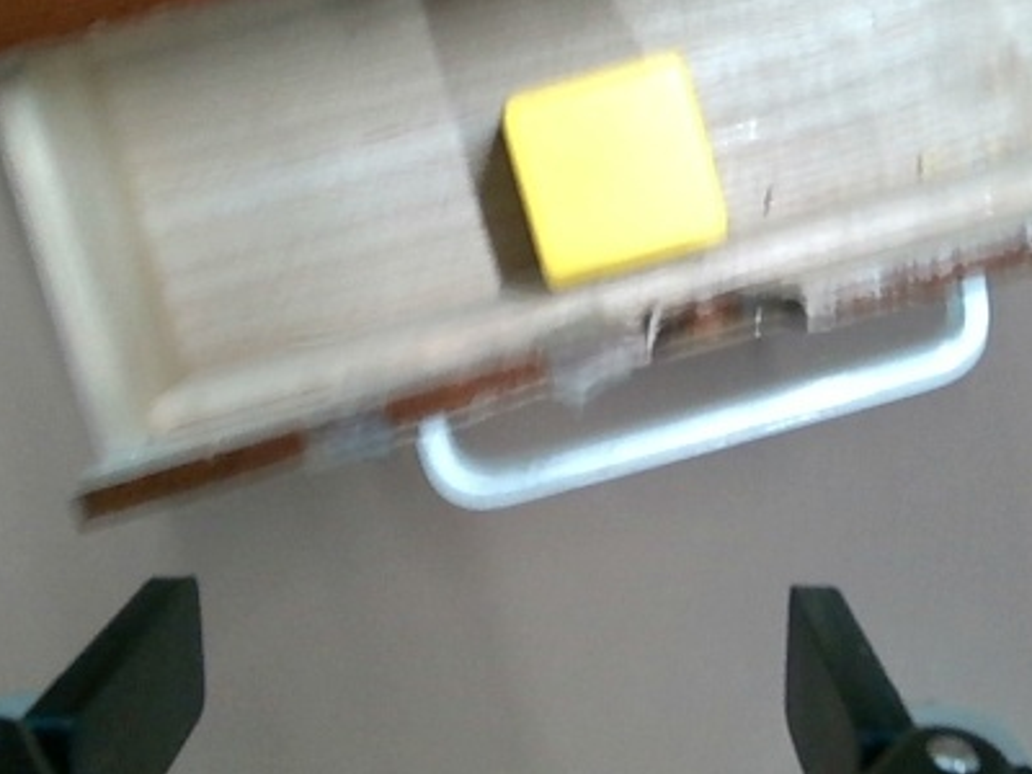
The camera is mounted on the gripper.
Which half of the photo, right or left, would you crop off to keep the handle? left
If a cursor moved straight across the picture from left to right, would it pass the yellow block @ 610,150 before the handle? yes
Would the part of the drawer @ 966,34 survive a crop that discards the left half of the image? yes
